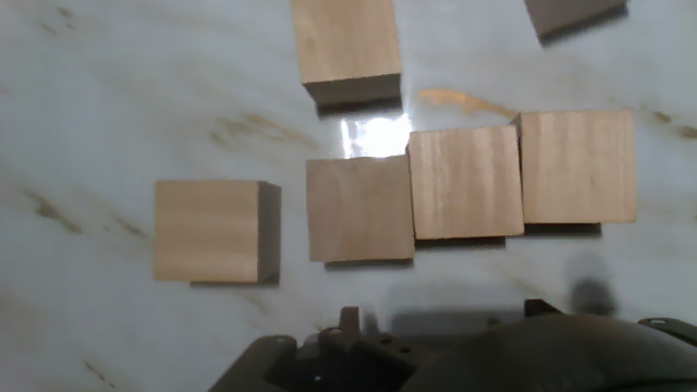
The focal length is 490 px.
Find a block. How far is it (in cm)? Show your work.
Position in the image: (465, 169)
Edges: (412, 187), (519, 179)
Size in pixels = √((519 − 412)² + (187 − 179)²) = 107 px
Actual size ≈ 5.9 cm
Distance from the camera = focal length × actual size ÷ size in pixels = 490 × 5.9 ÷ 107 = 27.0 cm
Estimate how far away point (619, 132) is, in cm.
26.4
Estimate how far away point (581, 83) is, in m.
0.322
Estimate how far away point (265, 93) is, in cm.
34.1
